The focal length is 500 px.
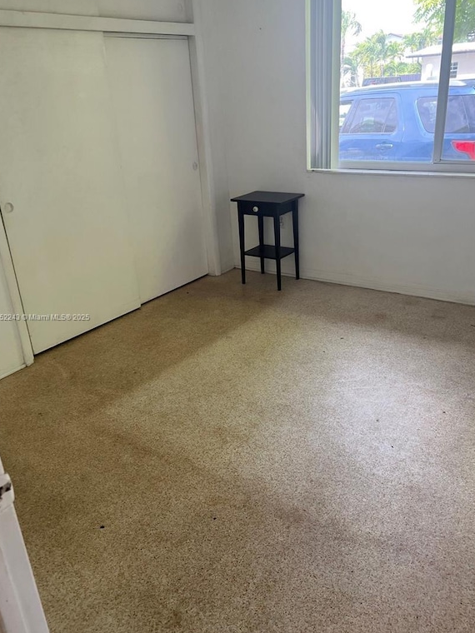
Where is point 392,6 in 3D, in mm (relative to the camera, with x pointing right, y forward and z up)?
(1041, 3356, 2089)

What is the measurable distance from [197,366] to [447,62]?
8.38ft

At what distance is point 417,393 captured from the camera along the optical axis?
2.63 m

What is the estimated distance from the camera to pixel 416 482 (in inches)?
80.1

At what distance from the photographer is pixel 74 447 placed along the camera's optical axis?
7.84 ft

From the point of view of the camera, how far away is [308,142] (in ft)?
13.0

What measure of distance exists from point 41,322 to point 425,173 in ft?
9.23

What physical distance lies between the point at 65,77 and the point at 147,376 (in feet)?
6.20

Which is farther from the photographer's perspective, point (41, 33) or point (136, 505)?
point (41, 33)

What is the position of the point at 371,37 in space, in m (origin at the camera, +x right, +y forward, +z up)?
(0.94, 3.50, 1.96)

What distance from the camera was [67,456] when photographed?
92.0 inches

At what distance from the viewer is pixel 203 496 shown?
203cm

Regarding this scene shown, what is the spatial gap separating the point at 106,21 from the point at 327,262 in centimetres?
236

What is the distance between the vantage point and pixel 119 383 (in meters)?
2.91

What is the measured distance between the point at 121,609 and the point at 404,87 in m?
3.51

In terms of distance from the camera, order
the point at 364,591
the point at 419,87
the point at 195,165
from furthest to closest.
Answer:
the point at 195,165 > the point at 419,87 > the point at 364,591

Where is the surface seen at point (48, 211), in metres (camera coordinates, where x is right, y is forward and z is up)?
(-1.17, 3.14, 0.65)

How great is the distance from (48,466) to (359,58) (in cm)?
334

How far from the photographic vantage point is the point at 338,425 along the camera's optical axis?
2.43 meters

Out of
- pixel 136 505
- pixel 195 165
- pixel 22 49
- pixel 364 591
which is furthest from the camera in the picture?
pixel 195 165

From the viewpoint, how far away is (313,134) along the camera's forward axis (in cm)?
395

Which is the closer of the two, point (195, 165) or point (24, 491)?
point (24, 491)
